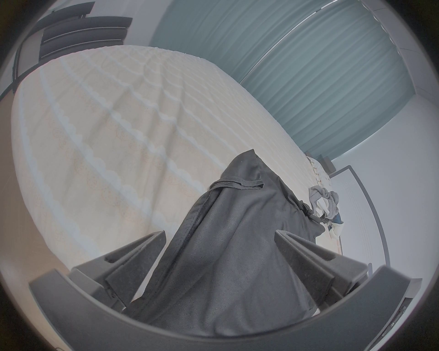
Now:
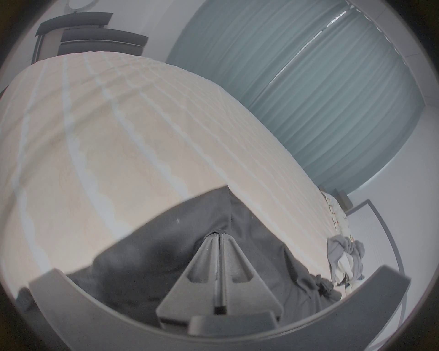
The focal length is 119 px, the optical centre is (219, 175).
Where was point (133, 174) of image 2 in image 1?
[218, 145]
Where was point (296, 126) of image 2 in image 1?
[286, 98]
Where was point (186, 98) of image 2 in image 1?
[208, 90]
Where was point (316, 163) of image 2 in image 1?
[303, 132]
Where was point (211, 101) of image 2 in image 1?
[219, 87]
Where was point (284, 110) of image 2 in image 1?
[274, 84]
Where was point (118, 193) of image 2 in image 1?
[218, 153]
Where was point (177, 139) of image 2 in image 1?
[223, 126]
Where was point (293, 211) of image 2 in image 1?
[282, 165]
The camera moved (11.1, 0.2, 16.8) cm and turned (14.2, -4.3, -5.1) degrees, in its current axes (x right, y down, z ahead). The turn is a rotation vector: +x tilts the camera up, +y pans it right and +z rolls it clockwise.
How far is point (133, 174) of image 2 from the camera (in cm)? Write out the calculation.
Same point in image 1: (218, 145)
Lens distortion: too large to triangulate
Depth ~ 10.7 cm
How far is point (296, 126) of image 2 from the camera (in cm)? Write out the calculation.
Same point in image 1: (286, 98)
Lens distortion: too large to triangulate
Depth ~ 112.2 cm
